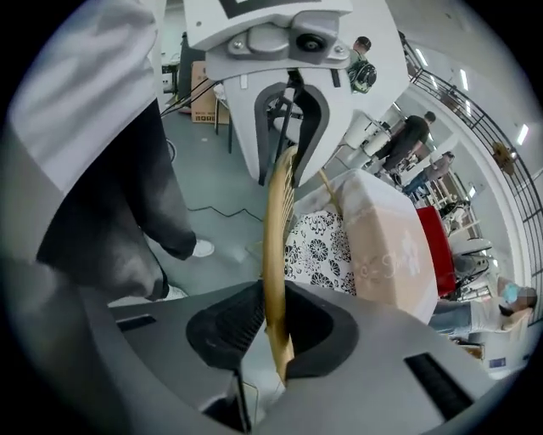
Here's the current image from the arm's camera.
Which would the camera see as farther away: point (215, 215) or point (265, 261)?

Point (215, 215)

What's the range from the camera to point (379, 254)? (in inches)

~10.8 inches

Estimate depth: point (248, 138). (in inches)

~3.8 inches

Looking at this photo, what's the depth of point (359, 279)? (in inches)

~12.8 inches

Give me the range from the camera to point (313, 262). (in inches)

~15.6 inches

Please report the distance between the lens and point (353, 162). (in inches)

~79.8 inches

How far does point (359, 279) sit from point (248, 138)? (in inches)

~17.3 inches

